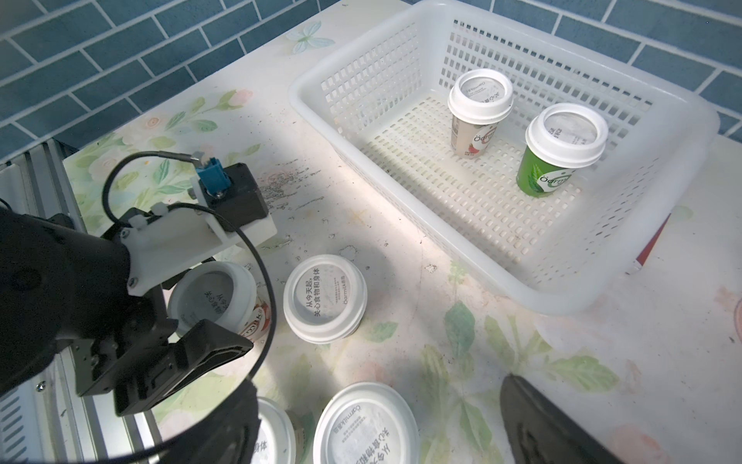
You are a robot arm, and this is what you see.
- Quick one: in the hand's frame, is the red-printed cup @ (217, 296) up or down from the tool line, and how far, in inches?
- down 2.3 in
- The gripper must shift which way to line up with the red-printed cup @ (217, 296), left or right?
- left
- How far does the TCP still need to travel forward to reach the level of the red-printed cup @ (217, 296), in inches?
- roughly 4.9 in
